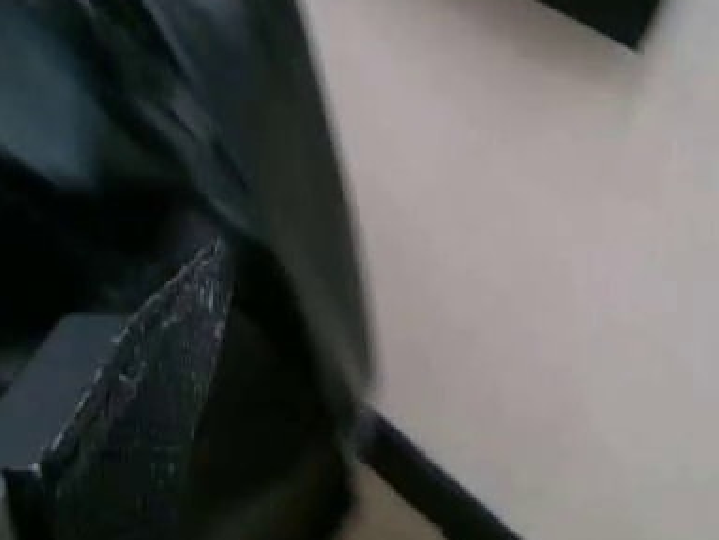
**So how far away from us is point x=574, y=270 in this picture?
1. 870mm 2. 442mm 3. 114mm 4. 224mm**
2

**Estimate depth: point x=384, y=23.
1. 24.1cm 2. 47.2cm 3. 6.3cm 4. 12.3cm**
2

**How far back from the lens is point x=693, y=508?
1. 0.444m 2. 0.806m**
1

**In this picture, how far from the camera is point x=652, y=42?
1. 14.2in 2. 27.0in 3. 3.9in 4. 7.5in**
1

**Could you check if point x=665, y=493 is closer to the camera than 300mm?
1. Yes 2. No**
2

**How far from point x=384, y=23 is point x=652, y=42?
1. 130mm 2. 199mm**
2

